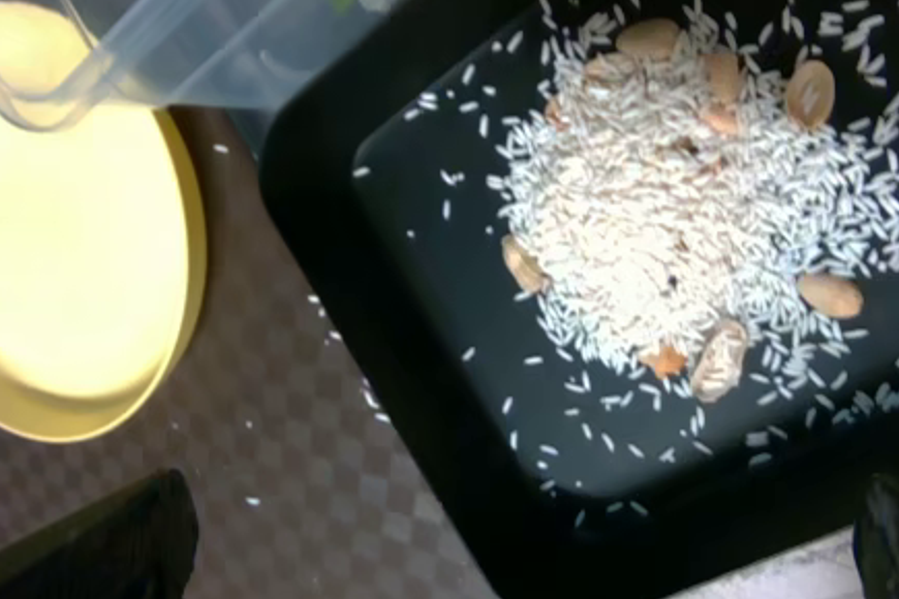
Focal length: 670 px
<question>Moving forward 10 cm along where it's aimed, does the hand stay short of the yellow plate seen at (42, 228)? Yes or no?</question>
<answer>Yes.</answer>
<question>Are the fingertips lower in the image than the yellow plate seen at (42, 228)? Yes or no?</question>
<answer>Yes.</answer>
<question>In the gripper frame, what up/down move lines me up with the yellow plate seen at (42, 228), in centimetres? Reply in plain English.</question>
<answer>Move the gripper 3.1 cm down.</answer>
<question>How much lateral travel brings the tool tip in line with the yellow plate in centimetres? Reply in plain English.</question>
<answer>About 21.8 cm left.</answer>
